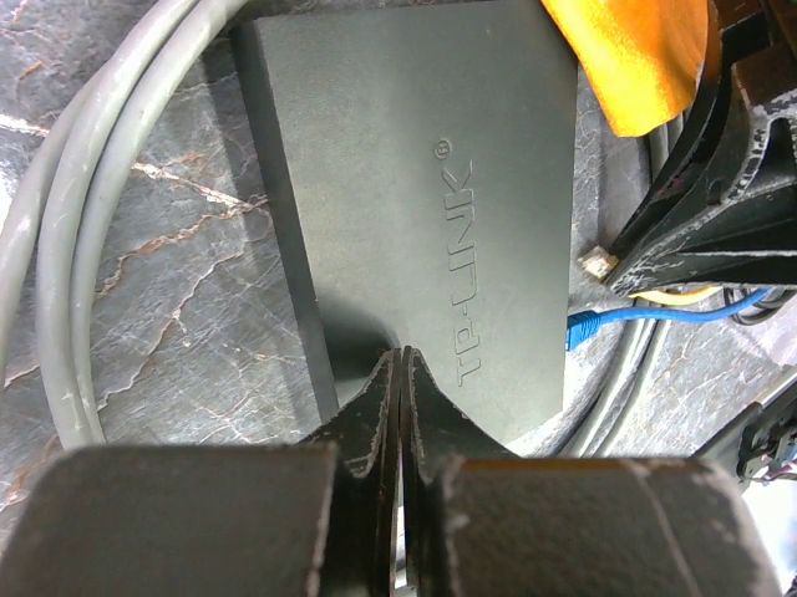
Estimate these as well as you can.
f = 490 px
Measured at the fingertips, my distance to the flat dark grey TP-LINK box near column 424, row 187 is 2.1 inches.
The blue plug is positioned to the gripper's right.
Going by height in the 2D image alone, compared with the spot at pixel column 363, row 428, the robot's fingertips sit higher.
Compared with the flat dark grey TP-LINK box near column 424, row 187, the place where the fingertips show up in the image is lower.
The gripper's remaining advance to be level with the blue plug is 1.9 inches.
